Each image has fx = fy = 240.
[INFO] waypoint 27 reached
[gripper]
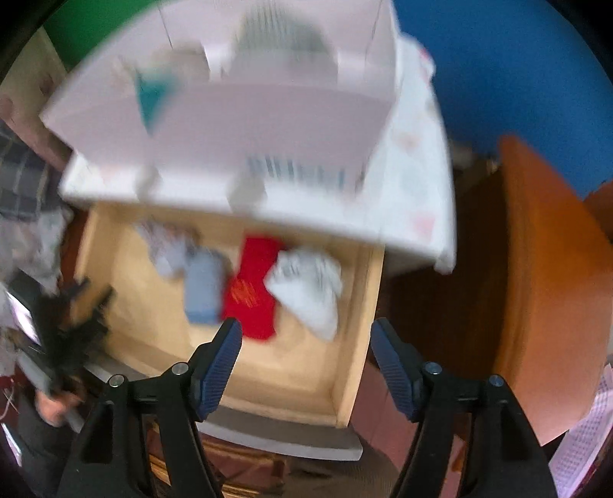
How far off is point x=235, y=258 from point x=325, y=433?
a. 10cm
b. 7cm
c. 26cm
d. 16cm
c.

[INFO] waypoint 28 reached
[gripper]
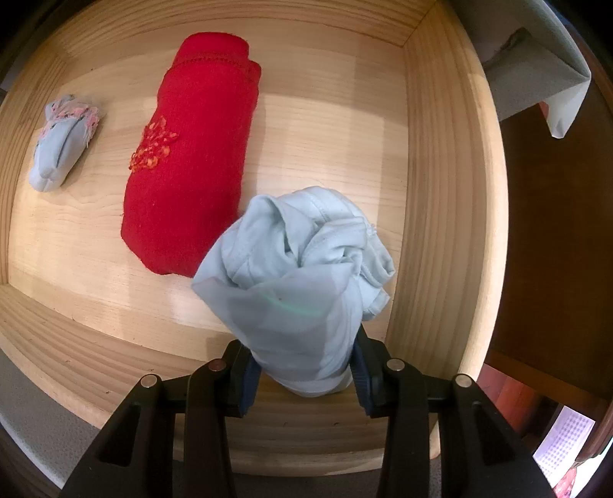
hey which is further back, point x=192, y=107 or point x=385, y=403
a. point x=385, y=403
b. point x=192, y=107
b.

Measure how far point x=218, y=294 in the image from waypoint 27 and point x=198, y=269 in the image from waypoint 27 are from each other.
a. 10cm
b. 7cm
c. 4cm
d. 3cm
c.

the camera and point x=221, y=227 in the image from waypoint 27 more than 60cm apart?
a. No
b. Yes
a.

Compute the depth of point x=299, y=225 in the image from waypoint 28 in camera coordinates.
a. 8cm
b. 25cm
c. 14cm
a.

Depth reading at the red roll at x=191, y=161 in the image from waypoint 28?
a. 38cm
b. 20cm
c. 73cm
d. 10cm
d.

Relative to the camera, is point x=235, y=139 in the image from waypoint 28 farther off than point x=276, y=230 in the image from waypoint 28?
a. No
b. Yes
b.

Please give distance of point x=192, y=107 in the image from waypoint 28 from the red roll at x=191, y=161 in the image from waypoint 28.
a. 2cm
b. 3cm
b.

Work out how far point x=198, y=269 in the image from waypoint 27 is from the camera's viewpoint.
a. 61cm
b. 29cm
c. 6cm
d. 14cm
b.

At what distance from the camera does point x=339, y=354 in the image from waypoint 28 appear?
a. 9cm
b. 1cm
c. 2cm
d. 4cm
a.

